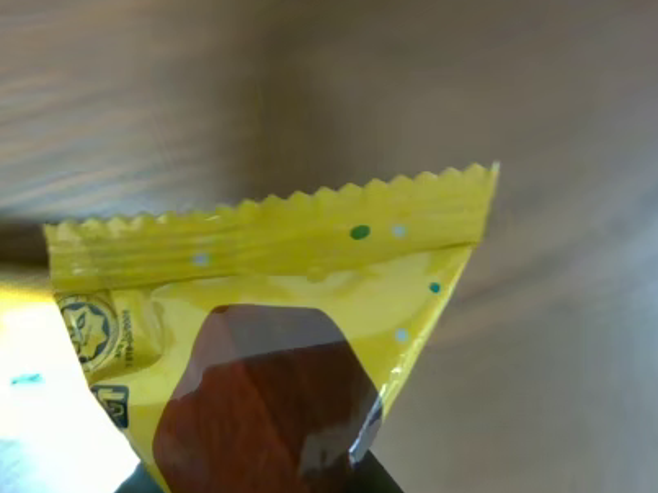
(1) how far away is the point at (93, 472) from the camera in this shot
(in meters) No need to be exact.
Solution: 0.19 meters
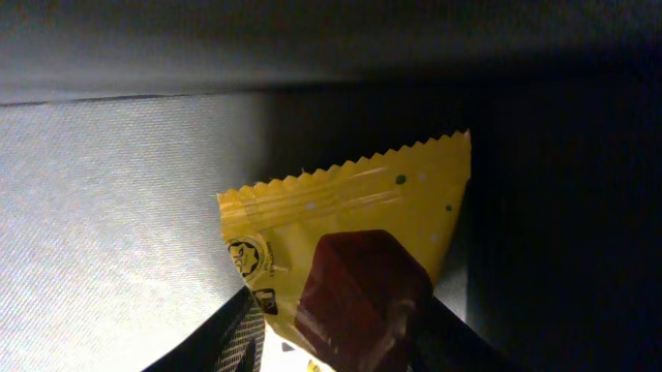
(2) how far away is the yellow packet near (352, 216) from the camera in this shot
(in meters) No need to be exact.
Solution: 0.07 meters
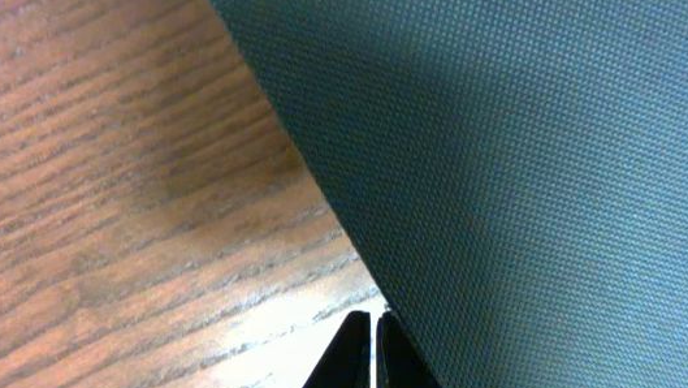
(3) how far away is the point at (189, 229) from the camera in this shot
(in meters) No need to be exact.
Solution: 0.14 meters
